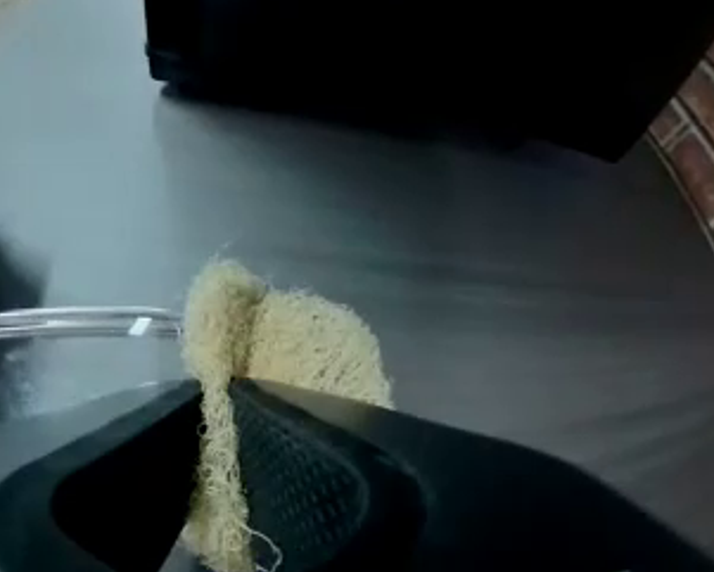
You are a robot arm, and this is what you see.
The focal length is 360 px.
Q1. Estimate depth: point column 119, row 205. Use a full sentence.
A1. The range from the camera to point column 119, row 205 is 151 millimetres.

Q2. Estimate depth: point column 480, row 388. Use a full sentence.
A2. The range from the camera to point column 480, row 388 is 182 millimetres.

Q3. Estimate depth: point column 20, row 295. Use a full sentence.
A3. The range from the camera to point column 20, row 295 is 114 millimetres.

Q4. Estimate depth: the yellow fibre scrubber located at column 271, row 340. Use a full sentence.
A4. The range from the camera to the yellow fibre scrubber located at column 271, row 340 is 119 millimetres.

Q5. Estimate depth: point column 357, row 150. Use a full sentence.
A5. The range from the camera to point column 357, row 150 is 225 millimetres.

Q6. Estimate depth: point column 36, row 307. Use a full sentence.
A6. The range from the camera to point column 36, row 307 is 116 millimetres.

